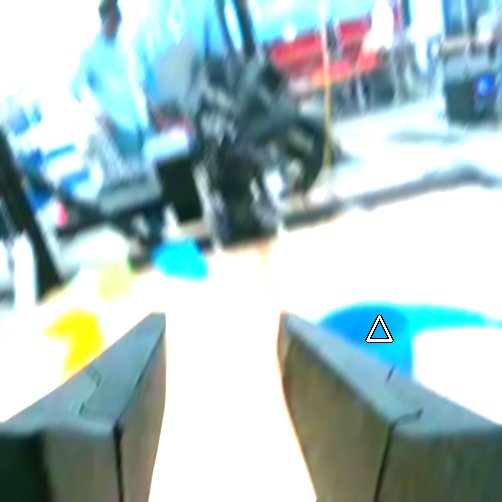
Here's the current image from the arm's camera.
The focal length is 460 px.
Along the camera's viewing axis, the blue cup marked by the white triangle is 37.9 cm out.
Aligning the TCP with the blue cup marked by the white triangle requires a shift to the right.
